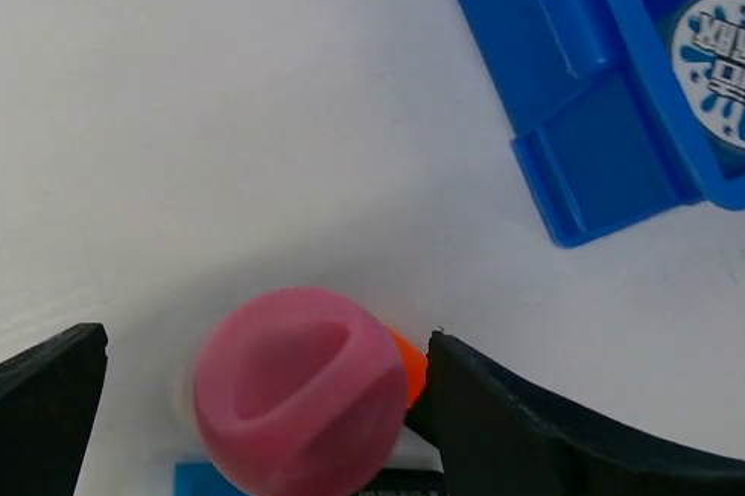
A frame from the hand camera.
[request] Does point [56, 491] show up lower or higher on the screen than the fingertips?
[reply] lower
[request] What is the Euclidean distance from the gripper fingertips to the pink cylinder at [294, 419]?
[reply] 50 mm
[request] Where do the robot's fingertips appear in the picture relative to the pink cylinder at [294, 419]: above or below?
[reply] above
